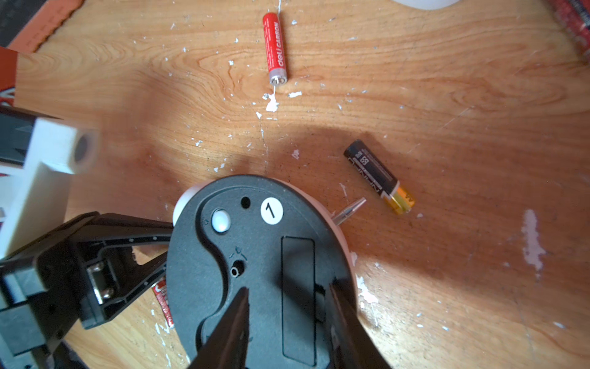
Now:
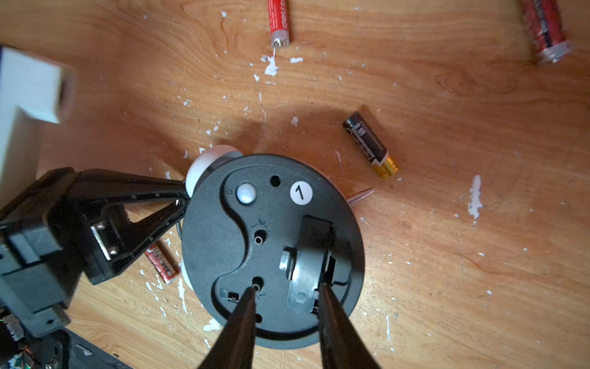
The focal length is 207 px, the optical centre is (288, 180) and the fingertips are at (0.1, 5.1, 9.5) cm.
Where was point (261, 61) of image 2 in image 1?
[263, 99]
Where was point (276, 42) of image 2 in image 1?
[273, 80]
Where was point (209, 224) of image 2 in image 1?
[188, 260]
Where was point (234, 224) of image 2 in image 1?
[210, 256]
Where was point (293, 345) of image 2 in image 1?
out of view
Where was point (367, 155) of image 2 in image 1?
[374, 187]
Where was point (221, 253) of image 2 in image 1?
[201, 292]
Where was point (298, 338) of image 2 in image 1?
out of view
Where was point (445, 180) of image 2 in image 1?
[482, 216]
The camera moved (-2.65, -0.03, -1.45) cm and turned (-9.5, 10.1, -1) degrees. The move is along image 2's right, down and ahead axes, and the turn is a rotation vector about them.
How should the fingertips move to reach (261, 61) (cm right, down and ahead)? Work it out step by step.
Same point in image 1: (263, 99)
Lens distortion: small
Corrected for the turn = (263, 99) rotated by (9.5, -10.1, 1) degrees = (223, 51)
Disparity in x = 223 - 261 = -38 px
Pixels from centre = 223 - 288 = -65 px
Depth = (focal length * move right - pixels from centre * move ahead) / disparity = (207 * (-2.65) - (-65) * (-1.45)) / (-38) = (-548.55 - 94.25) / (-38) = -642.8 / (-38) = 16.9 cm
Right of the camera ~ -2.2 cm
Down from the camera ~ -9.0 cm
Offset = (right, down, depth) - fingertips = (-2.2, -9.0, 16.9) - (0.1, 5.1, 9.5) = (-2.3, -14.1, 7.4) cm
Between the fingers? no
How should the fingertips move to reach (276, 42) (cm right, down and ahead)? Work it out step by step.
Same point in image 1: (273, 80)
Lens distortion: small
Corrected for the turn = (273, 80) rotated by (9.5, -10.1, 1) degrees = (234, 29)
Disparity in x = 234 - 276 = -42 px
Pixels from centre = 234 - 288 = -54 px
Depth = (focal length * move right - pixels from centre * move ahead) / disparity = (207 * (-2.65) - (-54) * (-1.45)) / (-42) = (-548.55 - 78.3) / (-42) = -626.85 / (-42) = 14.9 cm
Right of the camera ~ -0.9 cm
Down from the camera ~ -9.2 cm
Offset = (right, down, depth) - fingertips = (-0.9, -9.2, 14.9) - (0.1, 5.1, 9.5) = (-1.0, -14.3, 5.4) cm
Between the fingers? no
